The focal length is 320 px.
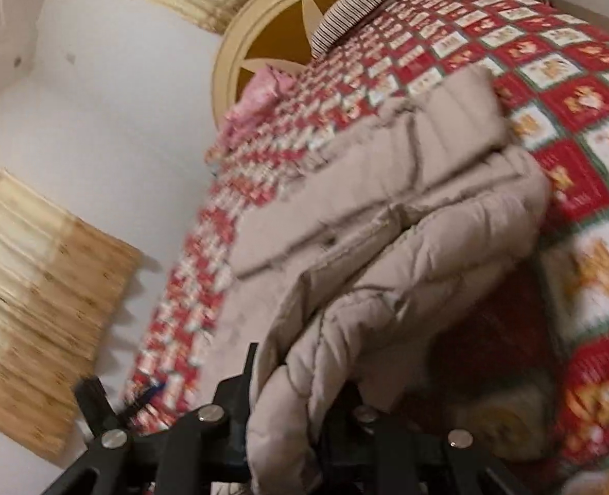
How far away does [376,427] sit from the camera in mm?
69

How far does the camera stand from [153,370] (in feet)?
2.499

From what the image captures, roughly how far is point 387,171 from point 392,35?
0.791 meters

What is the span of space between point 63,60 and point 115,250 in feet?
5.572

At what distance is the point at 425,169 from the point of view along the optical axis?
0.302 meters

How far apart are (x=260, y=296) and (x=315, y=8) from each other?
5.499 feet

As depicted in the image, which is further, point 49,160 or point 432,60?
point 49,160

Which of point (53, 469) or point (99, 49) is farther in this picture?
point (99, 49)

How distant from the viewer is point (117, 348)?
1.533m

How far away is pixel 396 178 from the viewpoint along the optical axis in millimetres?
325

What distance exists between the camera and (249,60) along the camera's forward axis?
168.3 cm

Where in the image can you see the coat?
(394,231)

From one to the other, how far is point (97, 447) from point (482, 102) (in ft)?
1.242

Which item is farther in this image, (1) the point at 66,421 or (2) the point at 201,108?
(2) the point at 201,108

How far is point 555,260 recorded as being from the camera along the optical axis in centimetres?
18.8

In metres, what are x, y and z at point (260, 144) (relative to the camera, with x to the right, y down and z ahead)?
(-0.178, -0.429, 1.255)

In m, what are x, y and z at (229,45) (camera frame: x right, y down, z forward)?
(-0.428, -1.246, 1.603)

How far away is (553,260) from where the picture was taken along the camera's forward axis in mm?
189
